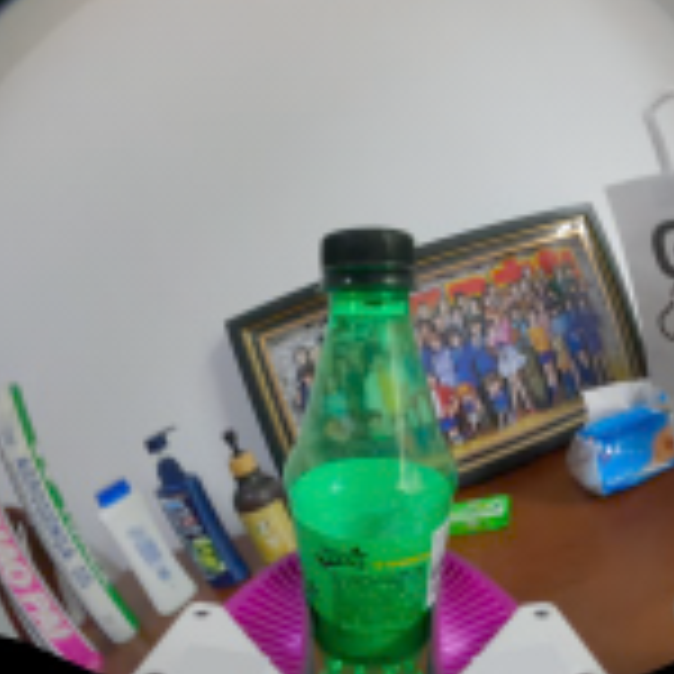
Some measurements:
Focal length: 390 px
Is pixel (622, 424) less than 22 cm away from where the picture was taken? Write 1 for yes and 0 for no.
0

How far back from the lens is pixel (240, 101)? Round it.
62 cm

Is pixel (96, 653) more than 20 cm from where the picture was taken? Write 1 for yes and 0 for no.
1

Estimate the camera's range to pixel (617, 312). Round it.
51 cm

How far into the scene is pixel (204, 352), counting from the camera? Round it.
64 cm

Report the depth value at pixel (581, 235). Round it.
54 cm

Depth reading at pixel (159, 384)? Round it.
65 cm

